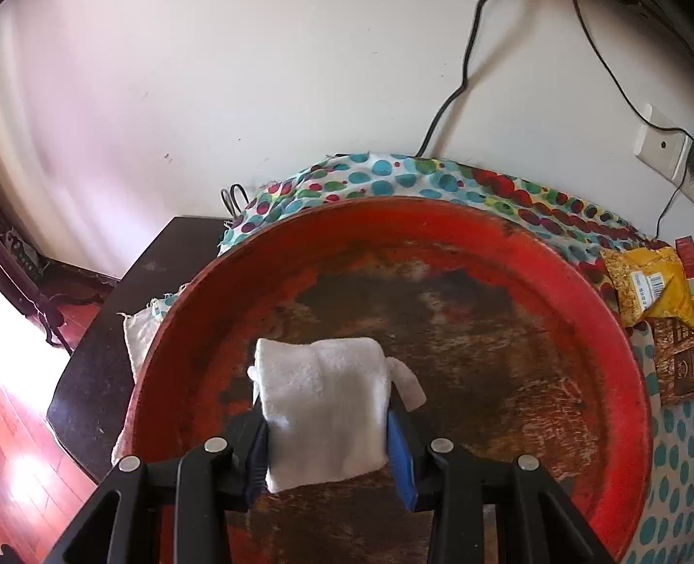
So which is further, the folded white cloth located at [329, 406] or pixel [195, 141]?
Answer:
pixel [195, 141]
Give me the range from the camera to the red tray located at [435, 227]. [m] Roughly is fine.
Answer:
~0.24 m
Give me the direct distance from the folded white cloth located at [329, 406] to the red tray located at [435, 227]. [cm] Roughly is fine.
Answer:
~19 cm
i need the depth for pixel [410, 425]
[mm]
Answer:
~85 mm
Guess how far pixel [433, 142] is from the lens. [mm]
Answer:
~335 mm
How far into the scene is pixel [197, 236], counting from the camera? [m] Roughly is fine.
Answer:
~0.50 m
